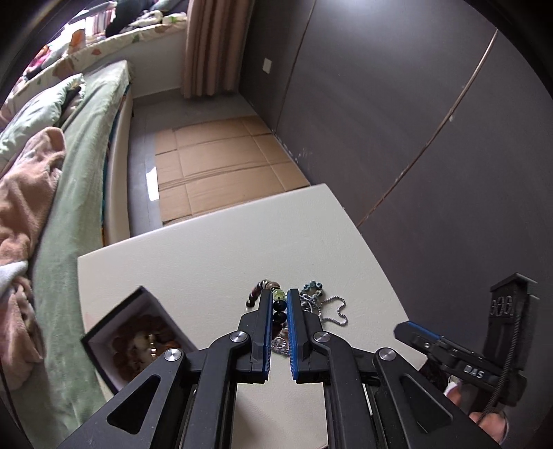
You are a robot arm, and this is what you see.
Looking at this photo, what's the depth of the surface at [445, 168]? Approximately 0.404 metres
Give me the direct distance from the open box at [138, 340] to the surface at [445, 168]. Approximately 0.700 metres
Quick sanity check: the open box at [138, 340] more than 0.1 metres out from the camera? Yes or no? Yes
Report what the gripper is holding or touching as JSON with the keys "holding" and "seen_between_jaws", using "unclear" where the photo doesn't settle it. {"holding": "unclear", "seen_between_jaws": "dark beads"}
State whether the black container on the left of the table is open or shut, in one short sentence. The black container is open.
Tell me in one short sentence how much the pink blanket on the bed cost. I can't tell the blanket's price from the photo.
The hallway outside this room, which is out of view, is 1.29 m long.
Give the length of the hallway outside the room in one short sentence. The hallway is 1.29 m long.
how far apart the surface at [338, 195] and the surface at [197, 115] Approximately 1.013 metres
